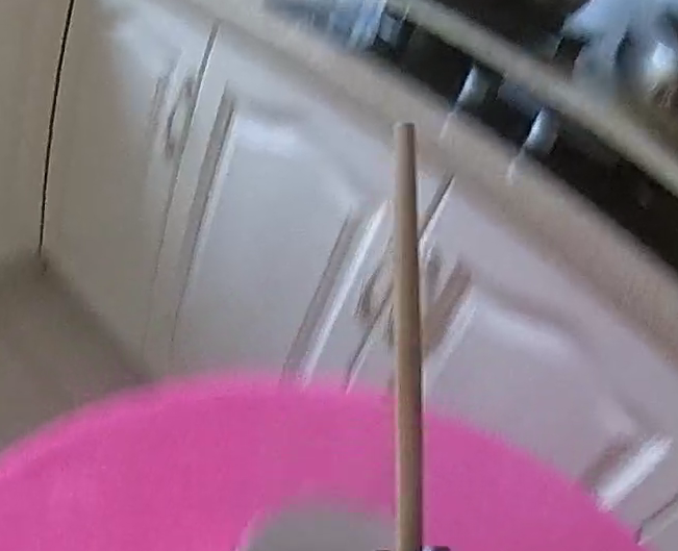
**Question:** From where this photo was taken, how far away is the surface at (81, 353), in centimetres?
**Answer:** Approx. 124.1 centimetres.

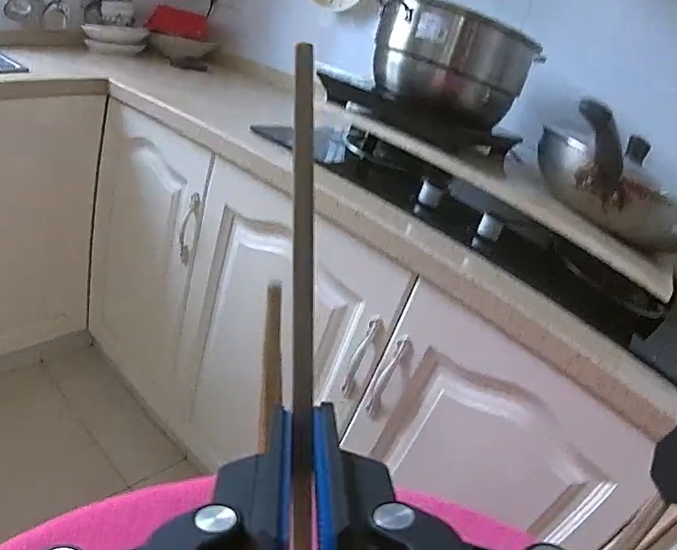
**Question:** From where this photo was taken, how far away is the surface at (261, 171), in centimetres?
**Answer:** Approx. 69.9 centimetres.

